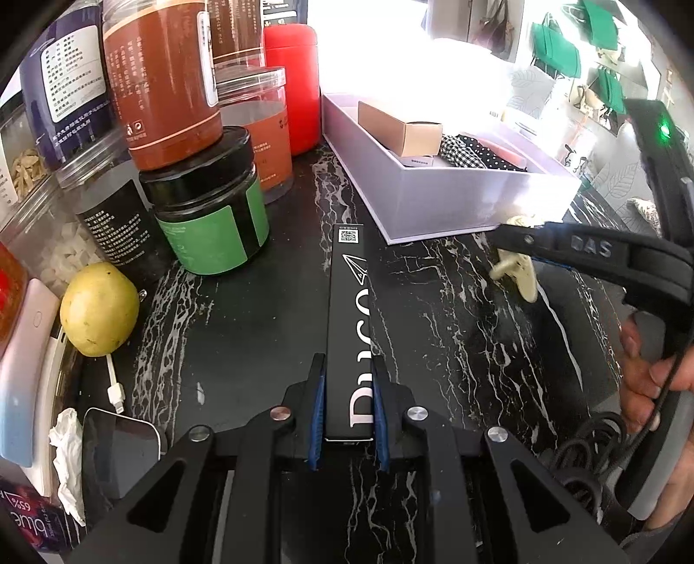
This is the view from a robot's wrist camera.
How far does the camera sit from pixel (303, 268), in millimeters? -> Somewhere near 168 mm.
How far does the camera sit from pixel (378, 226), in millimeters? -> Somewhere near 190 mm.
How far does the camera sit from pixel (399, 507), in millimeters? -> Somewhere near 90 mm.
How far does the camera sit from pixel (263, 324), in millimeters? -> Somewhere near 144 mm.
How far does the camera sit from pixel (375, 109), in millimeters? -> Somewhere near 224 mm.
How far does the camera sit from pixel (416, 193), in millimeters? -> Somewhere near 152 mm.
